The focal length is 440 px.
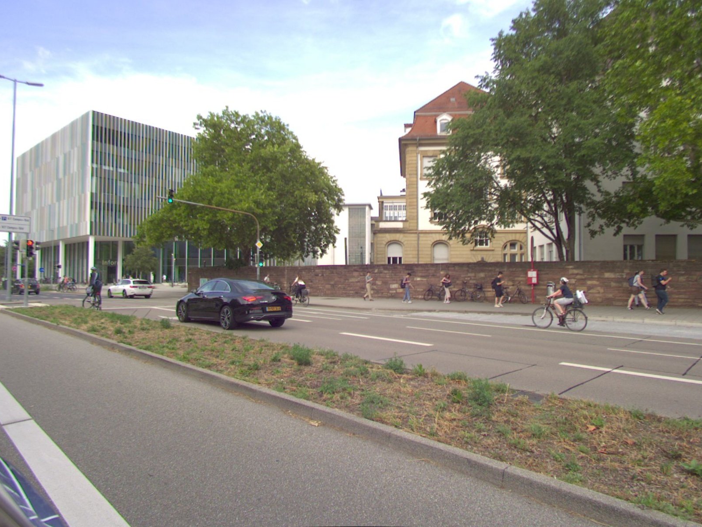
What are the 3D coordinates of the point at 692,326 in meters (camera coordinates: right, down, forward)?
(11.83, 2.13, 14.88)

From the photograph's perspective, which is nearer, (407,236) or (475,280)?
(475,280)

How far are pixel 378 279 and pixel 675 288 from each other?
1604 centimetres

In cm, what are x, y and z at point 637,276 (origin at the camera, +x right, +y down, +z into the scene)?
(1265, 58, 1904)

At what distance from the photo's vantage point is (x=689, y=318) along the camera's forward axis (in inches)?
619

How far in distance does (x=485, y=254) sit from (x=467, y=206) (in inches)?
878

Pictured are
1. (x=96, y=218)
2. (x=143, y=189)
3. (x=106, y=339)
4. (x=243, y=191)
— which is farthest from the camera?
(x=143, y=189)

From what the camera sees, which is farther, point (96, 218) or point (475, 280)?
point (96, 218)

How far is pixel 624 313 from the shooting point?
58.5ft

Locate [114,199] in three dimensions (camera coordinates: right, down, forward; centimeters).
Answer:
(-3978, -1049, 7479)

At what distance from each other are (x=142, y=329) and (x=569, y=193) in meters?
21.4

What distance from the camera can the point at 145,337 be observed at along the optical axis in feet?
31.7

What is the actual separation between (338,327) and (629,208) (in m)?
14.5

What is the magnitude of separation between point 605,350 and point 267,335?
7.93 m

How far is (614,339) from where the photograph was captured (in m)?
11.7

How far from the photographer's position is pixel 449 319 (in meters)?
18.4

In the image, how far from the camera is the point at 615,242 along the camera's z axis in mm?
28783

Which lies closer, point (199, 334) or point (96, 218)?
point (199, 334)

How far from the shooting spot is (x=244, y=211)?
30.5 metres

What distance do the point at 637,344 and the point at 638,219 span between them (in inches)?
664

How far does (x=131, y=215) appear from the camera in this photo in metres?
76.8

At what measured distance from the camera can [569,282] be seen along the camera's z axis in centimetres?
2248

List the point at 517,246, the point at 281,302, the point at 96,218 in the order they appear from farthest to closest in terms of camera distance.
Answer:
the point at 96,218, the point at 517,246, the point at 281,302
